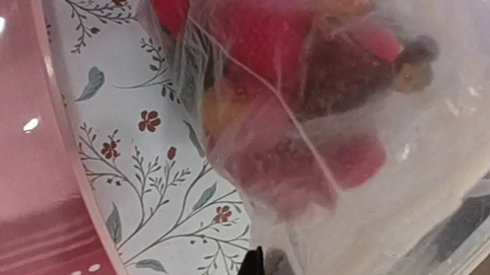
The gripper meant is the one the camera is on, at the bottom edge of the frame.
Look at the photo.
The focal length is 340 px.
<question>Figure out the three-component gripper-frame offset to the pink slotted basket at (35, 249). Roughly is fine.</question>
<answer>About 164 mm left, 92 mm down and 53 mm forward.</answer>
